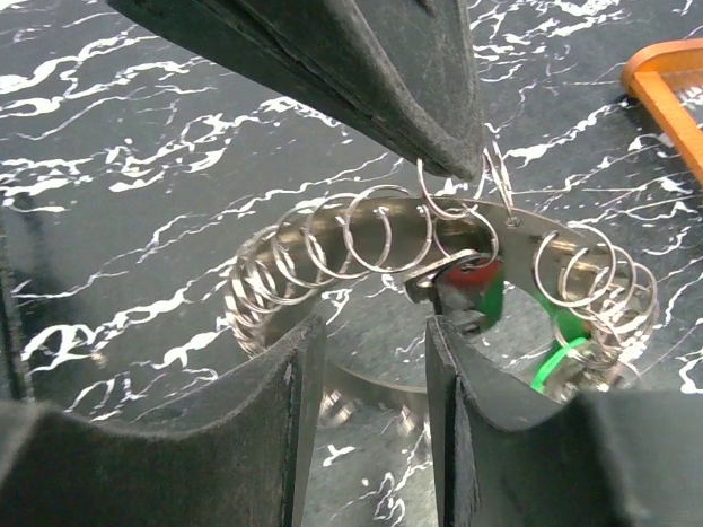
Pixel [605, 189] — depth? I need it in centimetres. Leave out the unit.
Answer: 32.2
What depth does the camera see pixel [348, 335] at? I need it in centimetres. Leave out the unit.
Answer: 28.0
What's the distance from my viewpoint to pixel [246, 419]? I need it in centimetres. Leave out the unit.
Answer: 7.4
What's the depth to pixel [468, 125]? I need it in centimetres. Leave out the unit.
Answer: 10.7
